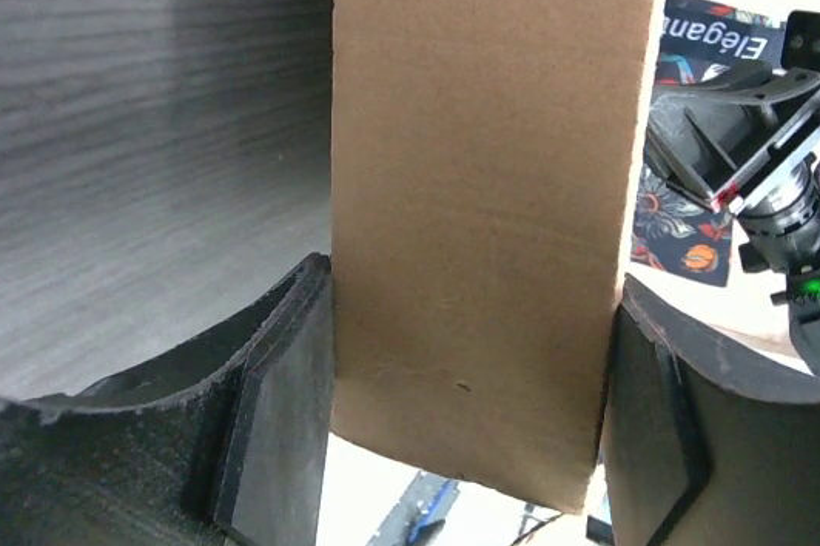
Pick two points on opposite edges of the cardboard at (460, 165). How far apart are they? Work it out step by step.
Physical size ≈ 5.7 cm
Opposite edges: (333, 165), (635, 165)
Apparent size = 635 − 333 = 302 px
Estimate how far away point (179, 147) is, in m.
0.138
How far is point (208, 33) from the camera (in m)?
0.137
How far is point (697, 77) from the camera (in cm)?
46.7
